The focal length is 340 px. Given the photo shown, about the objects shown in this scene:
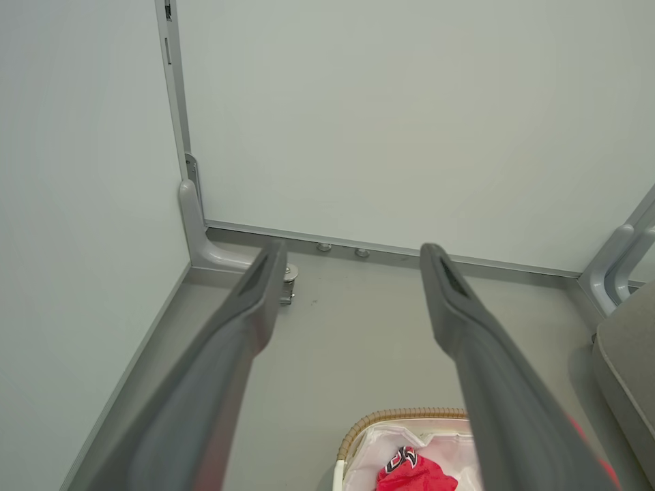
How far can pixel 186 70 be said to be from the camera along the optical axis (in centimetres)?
55.8

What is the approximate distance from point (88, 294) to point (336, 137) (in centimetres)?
45.4

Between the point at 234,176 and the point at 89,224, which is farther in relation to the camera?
the point at 234,176

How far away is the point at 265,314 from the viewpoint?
8.8cm

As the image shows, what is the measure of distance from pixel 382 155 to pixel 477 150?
0.183m

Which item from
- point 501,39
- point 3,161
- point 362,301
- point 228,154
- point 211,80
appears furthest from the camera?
point 362,301

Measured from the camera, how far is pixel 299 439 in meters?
0.523

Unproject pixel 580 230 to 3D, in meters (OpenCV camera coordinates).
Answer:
(0.582, -0.034, 0.726)

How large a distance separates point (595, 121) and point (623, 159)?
11.9 cm

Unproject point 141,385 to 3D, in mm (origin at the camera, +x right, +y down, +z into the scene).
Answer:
(-302, 228, 555)

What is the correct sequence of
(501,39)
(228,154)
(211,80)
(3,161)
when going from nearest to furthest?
(3,161) → (501,39) → (211,80) → (228,154)

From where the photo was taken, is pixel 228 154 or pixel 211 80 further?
pixel 228 154

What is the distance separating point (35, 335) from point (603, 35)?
2.740 ft

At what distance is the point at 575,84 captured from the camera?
0.530 m

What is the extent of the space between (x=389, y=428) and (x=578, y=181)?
2.008ft

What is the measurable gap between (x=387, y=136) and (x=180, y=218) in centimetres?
40.0

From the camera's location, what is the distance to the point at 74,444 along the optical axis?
1.279 ft

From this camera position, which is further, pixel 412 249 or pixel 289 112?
pixel 412 249

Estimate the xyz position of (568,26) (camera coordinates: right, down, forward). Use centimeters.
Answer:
(37.4, -34.0, 47.3)

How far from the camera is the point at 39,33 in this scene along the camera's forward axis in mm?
254

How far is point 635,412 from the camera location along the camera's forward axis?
0.499 metres

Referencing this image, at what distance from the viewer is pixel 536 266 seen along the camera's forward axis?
802 mm

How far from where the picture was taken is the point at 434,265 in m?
0.097
